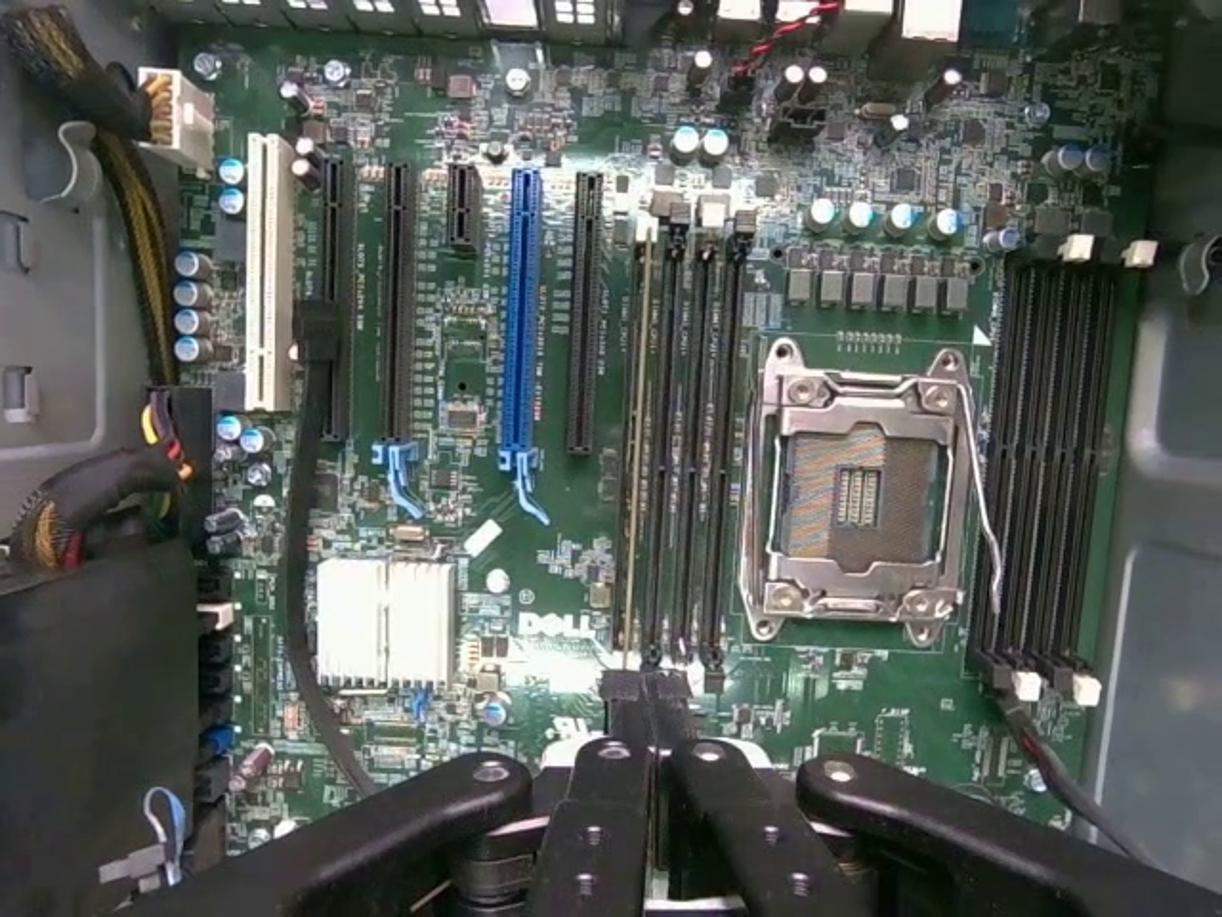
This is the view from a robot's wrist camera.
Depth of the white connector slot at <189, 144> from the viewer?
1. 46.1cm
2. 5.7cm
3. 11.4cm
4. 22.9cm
4
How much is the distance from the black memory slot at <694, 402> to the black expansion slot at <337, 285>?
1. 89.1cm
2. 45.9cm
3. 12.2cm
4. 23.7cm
3
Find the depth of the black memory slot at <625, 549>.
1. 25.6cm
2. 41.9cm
1
